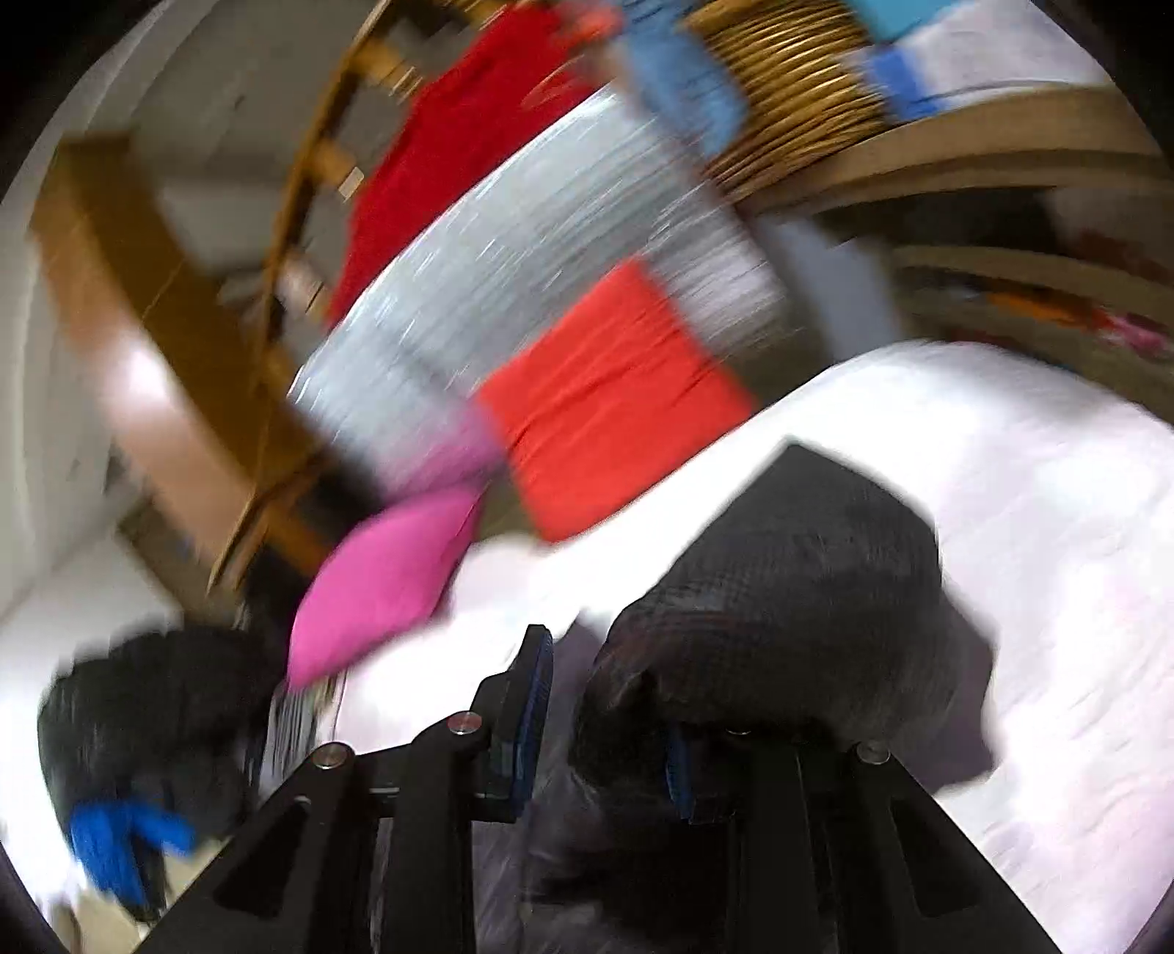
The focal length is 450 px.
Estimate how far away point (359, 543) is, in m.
0.710
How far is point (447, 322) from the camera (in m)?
0.789
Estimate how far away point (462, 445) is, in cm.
92.7
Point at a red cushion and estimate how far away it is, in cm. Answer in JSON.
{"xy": [613, 398], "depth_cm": 69.8}
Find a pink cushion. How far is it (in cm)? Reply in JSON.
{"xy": [385, 577], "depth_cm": 58.5}
